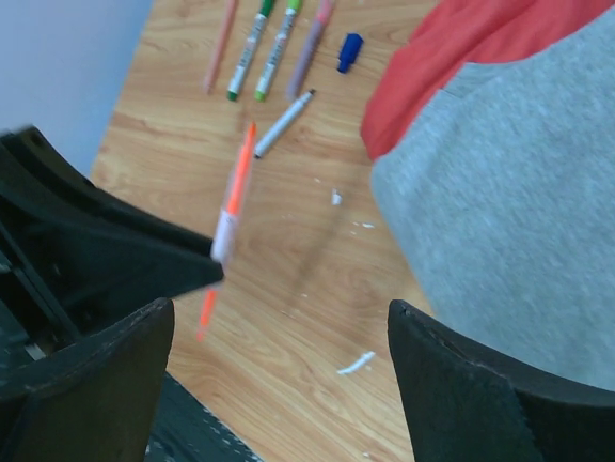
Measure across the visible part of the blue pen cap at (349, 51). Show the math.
Physical span ≈ 3.5 cm
Edge pixels: (340, 72), (357, 34)
Span in the image = √((357 - 340)² + (72 - 34)²) = 42 px
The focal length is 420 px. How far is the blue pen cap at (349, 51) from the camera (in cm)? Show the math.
Distance = focal length · physical span / span in the image = 420 · 3.5 / 42 = 35.0 cm
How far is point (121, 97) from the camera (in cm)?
65.8
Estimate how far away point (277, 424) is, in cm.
34.1
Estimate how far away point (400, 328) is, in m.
0.134
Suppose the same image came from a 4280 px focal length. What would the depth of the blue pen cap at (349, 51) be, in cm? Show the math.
Distance = focal length · physical span / span in the image = 4280 · 3.5 / 42 = 356.7 cm
